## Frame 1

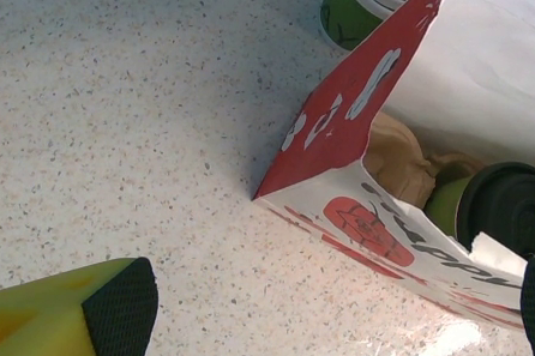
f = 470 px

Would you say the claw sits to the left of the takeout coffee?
Yes
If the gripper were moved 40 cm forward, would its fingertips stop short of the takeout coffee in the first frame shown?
No
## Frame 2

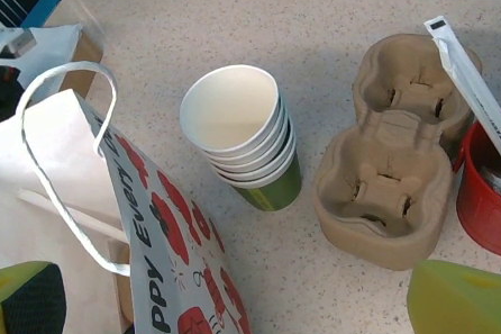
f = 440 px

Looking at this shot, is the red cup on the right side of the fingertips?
Yes
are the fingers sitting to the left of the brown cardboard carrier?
Yes
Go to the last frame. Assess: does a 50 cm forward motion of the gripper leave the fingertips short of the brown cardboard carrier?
No
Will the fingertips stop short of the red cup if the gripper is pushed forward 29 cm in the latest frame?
No
